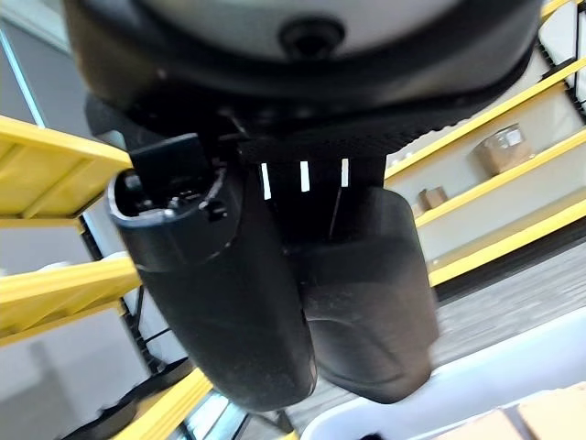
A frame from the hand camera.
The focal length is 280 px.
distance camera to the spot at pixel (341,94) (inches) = 1.9
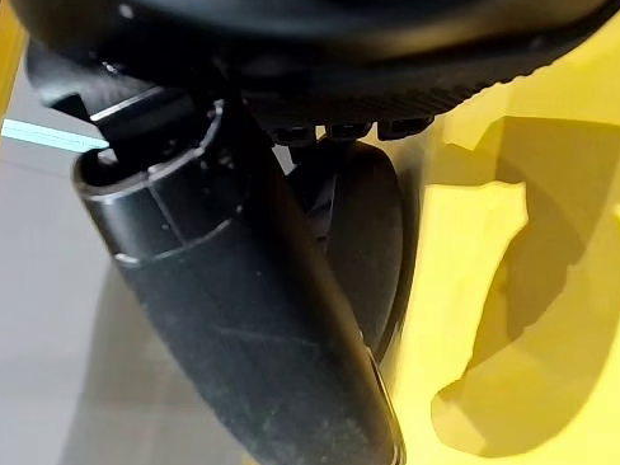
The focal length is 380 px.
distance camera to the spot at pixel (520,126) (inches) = 5.5
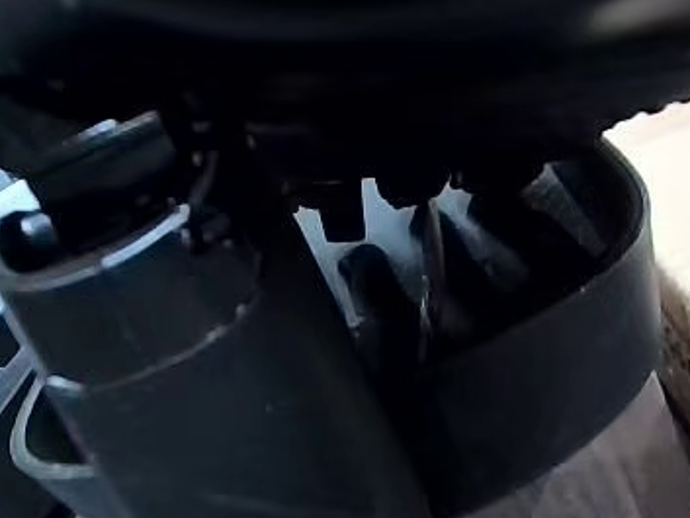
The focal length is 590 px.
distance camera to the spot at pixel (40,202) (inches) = 2.5
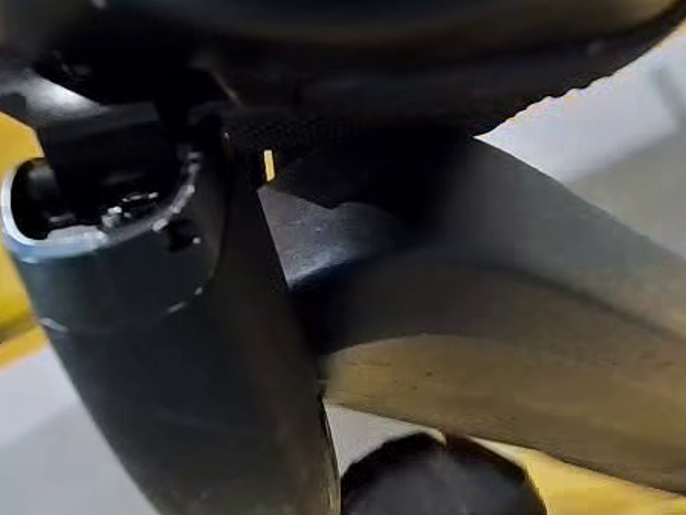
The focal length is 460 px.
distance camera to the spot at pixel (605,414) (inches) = 4.5
